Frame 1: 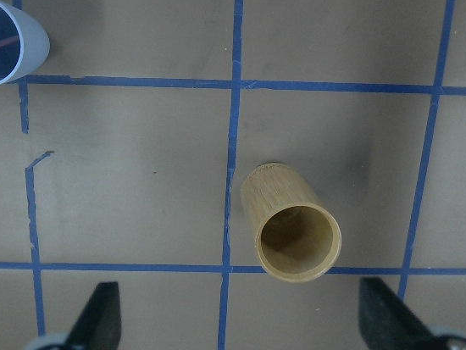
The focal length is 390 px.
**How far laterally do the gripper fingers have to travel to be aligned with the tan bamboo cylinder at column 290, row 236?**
right 8.2 centimeters

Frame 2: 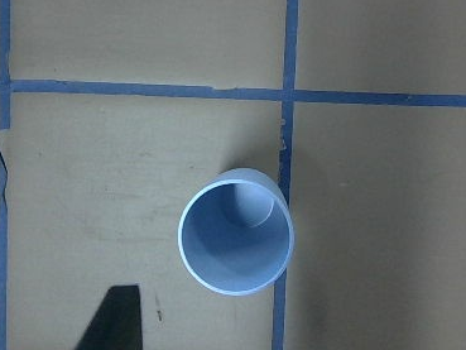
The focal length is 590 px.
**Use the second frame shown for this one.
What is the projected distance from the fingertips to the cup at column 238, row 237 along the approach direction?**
roughly 31.4 centimeters

